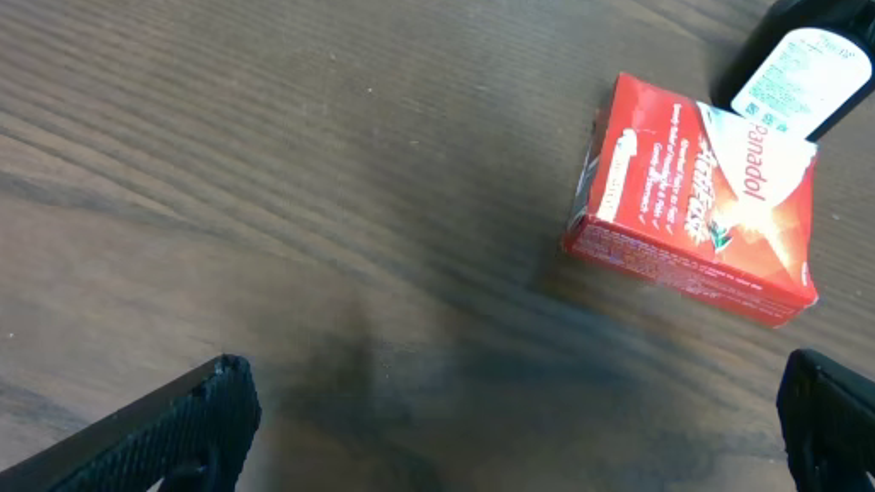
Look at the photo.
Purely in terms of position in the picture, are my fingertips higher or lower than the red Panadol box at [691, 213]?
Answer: lower
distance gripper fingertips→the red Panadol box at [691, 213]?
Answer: 0.122 m
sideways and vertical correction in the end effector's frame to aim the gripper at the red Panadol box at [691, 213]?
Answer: right by 0.067 m, down by 0.022 m
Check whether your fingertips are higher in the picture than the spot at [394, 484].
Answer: yes
